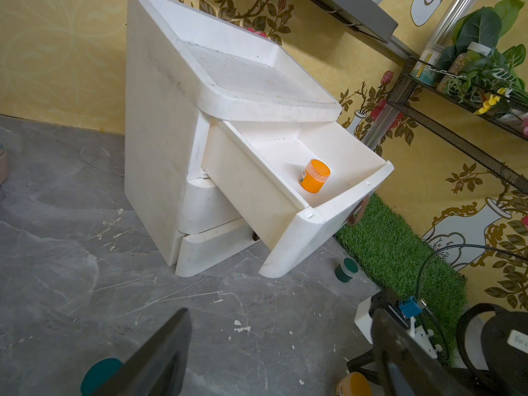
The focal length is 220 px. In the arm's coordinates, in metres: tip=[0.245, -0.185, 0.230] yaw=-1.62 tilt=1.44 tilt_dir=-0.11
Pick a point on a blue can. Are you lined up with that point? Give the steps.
Blue can: at (101, 374)
Going straight down, the gripper lands: below the picture
Error right in the picture ~ -0.086 m
Error up in the picture ~ 0.029 m
Picture right, in the arm's axes = (cos(yaw), sin(yaw)) = (cos(-1.62), sin(-1.62)) = (-0.049, -0.999)
Picture up, in the arm's axes = (-sin(yaw), cos(yaw)) = (0.999, -0.049)
Move = error right * picture right + error up * picture up = -0.086 * (-0.049, -0.999) + 0.029 * (0.999, -0.049) = (0.033, 0.084) m
Target = tip + move = (0.245, -0.185) + (0.033, 0.084) = (0.278, -0.101) m
Distance to move = sqrt(0.033**2 + 0.084**2) = 0.090 m
Lined up (within 0.02 m)? 0.090 >= 0.02, so no
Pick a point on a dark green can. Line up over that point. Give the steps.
Dark green can: at (345, 270)
Going straight down, the gripper lands: below the picture
Error right in the picture ~ 0.230 m
Error up in the picture ~ 0.228 m
Picture right, in the arm's axes = (cos(yaw), sin(yaw)) = (cos(-1.62), sin(-1.62)) = (-0.049, -0.999)
Picture up, in the arm's axes = (-sin(yaw), cos(yaw)) = (0.999, -0.049)
Move = error right * picture right + error up * picture up = 0.230 * (-0.049, -0.999) + 0.228 * (0.999, -0.049) = (0.217, -0.241) m
Target = tip + move = (0.245, -0.185) + (0.217, -0.241) = (0.462, -0.426) m
Distance to move = sqrt(0.217**2 + (-0.241)**2) = 0.324 m
Lined up before the move (within 0.02 m)? 0.324 >= 0.02, so no
